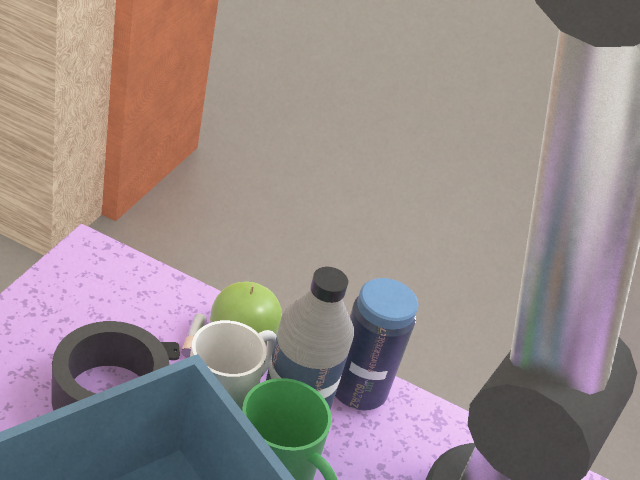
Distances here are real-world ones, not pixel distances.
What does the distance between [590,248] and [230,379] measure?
1.094 ft

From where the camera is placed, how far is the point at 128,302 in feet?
3.301

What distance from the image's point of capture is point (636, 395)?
2.068 metres

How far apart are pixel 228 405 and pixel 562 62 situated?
14.67 inches

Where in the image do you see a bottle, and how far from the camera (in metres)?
(315,335), 0.820 metres

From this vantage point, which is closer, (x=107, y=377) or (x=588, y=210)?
(x=588, y=210)

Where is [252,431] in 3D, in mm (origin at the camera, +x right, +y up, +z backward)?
(-53, -150, -763)

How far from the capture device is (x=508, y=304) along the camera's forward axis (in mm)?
2208

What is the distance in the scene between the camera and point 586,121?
606 mm

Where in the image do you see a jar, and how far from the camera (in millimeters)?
(377, 342), 889 millimeters

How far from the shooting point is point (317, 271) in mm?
815

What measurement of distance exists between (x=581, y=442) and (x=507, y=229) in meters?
1.741

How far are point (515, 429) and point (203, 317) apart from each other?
0.374 metres

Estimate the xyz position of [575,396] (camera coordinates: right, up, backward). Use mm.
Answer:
(188, -115, -716)

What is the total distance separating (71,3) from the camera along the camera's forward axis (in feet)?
5.536

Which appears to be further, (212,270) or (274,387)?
(212,270)

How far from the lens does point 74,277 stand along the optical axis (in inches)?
40.07

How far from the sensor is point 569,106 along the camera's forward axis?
0.610 metres

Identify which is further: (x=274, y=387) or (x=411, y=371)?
(x=411, y=371)
